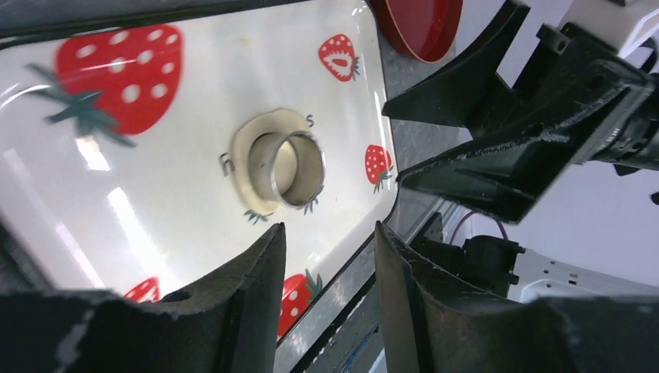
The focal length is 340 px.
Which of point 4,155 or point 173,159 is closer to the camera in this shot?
point 4,155

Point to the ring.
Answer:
[289,167]

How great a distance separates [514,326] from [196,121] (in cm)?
22.8

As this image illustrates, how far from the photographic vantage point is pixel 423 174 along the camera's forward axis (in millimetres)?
202

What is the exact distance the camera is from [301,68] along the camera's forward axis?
0.30 m

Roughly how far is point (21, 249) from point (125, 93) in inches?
3.69

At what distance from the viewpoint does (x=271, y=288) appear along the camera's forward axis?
11.0cm

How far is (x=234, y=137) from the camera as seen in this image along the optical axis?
0.826 ft

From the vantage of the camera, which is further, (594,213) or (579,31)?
(594,213)

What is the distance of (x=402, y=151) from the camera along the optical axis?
1.587 feet

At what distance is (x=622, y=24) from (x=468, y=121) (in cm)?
11.3

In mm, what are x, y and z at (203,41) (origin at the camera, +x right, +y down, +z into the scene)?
(-88, -98, 223)

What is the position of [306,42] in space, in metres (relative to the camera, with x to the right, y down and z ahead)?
(-0.026, -0.131, 0.301)

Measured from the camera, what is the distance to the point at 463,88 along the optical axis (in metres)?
0.26

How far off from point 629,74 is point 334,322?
0.34 meters

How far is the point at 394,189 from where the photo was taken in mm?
453

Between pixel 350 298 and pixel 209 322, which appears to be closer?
pixel 209 322

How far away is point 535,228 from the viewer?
736mm
